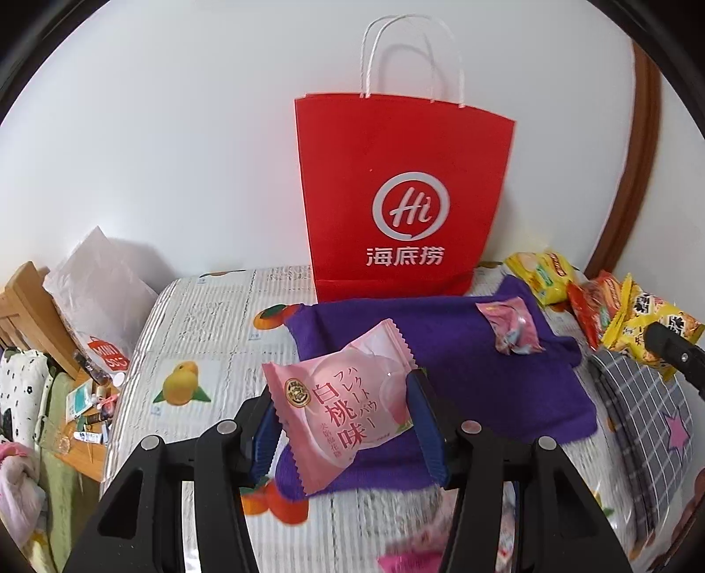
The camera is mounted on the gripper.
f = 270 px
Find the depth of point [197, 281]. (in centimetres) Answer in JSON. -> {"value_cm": 42.0}
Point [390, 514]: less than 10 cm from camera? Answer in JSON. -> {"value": false}
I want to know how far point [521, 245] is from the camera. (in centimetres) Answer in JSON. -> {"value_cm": 45.6}
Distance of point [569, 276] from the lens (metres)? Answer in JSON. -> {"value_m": 0.376}
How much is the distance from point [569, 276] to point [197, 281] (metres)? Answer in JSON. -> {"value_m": 0.676}
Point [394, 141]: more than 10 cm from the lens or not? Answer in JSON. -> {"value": true}
